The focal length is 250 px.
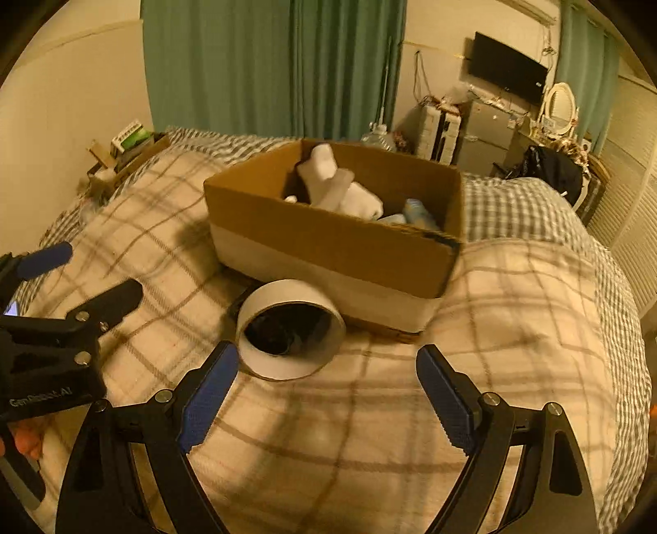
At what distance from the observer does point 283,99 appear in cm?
173.0

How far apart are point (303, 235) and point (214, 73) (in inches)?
52.23

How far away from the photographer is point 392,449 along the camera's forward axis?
0.386ft

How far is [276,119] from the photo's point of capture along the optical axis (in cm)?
173.8

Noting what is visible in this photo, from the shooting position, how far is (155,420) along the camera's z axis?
0.180ft

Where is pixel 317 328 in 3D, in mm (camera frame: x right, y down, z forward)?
(-10, 45, 210)

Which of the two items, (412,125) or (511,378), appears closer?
(511,378)

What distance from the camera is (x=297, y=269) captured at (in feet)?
0.65

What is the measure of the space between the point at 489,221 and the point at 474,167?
1751mm

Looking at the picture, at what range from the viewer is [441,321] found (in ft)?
0.68

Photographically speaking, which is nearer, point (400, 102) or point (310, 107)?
point (400, 102)

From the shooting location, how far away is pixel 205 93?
879 millimetres

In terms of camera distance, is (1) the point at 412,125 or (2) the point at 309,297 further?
(1) the point at 412,125

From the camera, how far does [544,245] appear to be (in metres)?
0.24

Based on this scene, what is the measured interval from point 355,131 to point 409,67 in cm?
79.1

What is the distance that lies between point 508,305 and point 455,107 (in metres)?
1.94

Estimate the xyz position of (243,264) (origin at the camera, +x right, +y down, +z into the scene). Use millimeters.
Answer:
(-79, -10, 227)

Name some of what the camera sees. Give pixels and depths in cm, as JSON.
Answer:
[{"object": "open cardboard box", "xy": [329, 242], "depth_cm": 16.8}]
